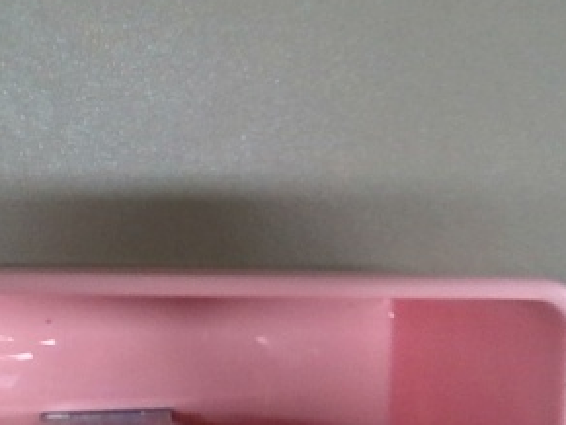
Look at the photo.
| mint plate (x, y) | not visible |
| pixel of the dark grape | not in the image |
| estimated depth of the pink bin at column 116, row 291 | 126 mm |
